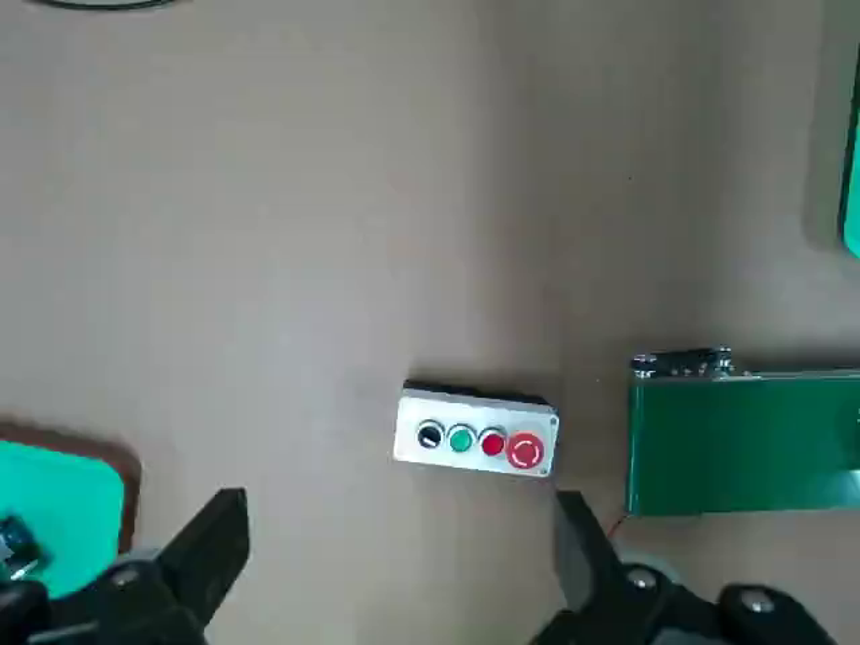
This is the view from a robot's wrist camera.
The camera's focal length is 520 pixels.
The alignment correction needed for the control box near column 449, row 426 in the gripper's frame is 2.0 centimeters to the right and 10.0 centimeters down.
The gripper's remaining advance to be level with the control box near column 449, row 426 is 38.4 centimeters.
